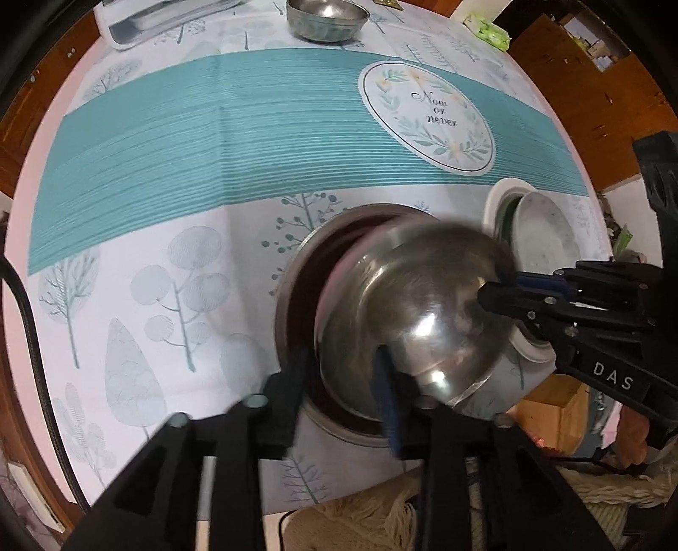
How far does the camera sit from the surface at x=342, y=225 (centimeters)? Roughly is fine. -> 14 centimeters.
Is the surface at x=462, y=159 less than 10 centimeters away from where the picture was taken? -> No.
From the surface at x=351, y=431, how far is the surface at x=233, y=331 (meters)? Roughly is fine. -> 0.10 meters.
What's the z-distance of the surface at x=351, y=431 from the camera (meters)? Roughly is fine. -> 0.13 meters.
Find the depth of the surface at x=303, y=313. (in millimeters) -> 135 millimeters.
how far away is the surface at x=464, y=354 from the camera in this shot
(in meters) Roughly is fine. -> 0.15 meters.
